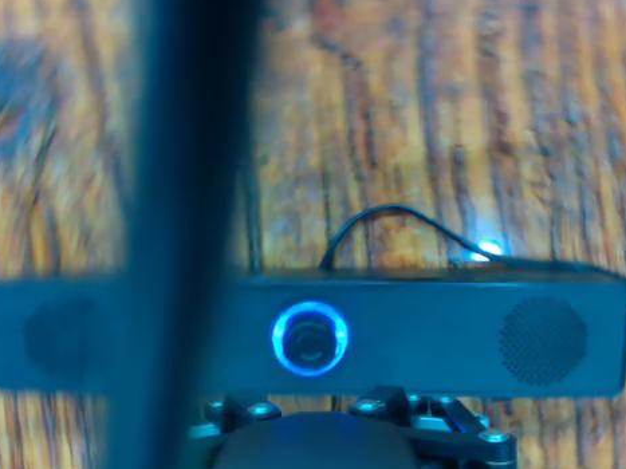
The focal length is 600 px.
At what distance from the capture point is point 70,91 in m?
0.346

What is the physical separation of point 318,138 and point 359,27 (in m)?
0.068

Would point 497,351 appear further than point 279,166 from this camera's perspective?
No

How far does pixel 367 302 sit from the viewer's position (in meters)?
0.296

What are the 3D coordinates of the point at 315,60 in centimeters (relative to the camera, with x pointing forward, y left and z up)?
(35.0, -0.2, 10.0)

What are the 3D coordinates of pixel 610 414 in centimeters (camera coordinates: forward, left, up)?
(36.3, -17.9, -10.9)

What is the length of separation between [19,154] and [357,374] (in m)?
0.226

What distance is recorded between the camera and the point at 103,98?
34.7 cm

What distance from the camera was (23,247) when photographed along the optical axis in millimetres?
349

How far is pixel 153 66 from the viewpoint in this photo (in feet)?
1.139

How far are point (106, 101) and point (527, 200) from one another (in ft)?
0.820

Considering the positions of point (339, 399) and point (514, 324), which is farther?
point (339, 399)

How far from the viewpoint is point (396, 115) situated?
0.352 metres

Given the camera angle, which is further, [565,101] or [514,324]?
[565,101]

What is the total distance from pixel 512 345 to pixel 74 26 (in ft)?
0.962

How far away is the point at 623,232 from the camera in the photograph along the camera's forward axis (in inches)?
14.15

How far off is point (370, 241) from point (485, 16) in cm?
14.6

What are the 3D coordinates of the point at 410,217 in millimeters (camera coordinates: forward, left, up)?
(355, -58, 10)

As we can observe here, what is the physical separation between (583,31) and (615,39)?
20mm

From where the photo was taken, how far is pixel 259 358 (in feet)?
0.981

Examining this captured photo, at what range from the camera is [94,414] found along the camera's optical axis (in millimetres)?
355
